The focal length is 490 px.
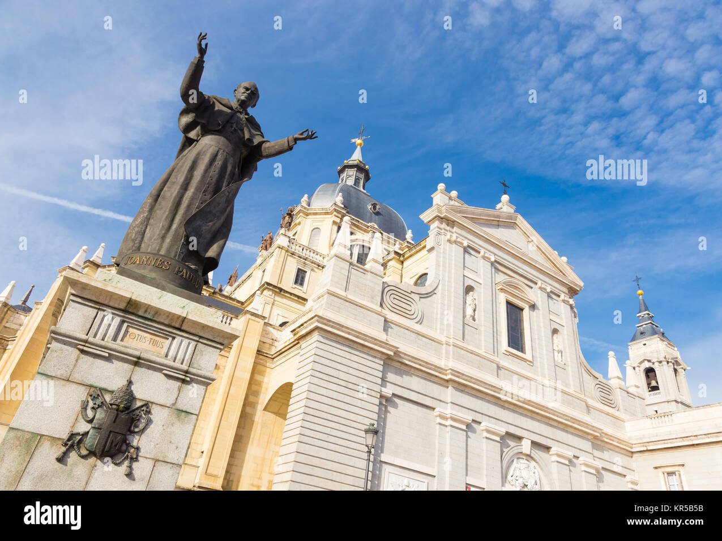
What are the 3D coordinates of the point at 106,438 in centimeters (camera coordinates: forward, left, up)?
(413, 213, -141)

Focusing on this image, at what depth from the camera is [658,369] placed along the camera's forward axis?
54.6m

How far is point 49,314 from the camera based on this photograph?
49.0 ft

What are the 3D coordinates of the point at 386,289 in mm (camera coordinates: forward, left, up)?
(18245, -946, -703)

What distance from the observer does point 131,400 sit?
14.4 ft

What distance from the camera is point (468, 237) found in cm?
2243

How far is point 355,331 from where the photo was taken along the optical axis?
15.7 m

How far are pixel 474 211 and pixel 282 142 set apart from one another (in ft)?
59.5

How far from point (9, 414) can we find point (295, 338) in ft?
25.7

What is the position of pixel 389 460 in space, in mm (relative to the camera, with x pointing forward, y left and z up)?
(15191, -875, -5870)

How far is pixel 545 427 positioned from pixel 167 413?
18.2 meters

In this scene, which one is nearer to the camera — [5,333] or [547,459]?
[547,459]

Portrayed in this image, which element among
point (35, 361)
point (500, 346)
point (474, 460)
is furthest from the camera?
point (500, 346)

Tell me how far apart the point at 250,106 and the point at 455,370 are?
43.6 ft

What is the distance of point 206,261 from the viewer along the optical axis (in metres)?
5.59

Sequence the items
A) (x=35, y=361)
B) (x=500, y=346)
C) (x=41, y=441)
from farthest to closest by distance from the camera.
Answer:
(x=500, y=346), (x=35, y=361), (x=41, y=441)

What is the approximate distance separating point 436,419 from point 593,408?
9645 millimetres

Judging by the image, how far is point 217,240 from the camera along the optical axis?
5.67m

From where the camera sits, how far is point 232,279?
4168cm

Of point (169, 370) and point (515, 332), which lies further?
point (515, 332)

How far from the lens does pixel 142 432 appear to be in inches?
172

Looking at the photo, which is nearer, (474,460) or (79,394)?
(79,394)

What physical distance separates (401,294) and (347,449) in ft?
20.9
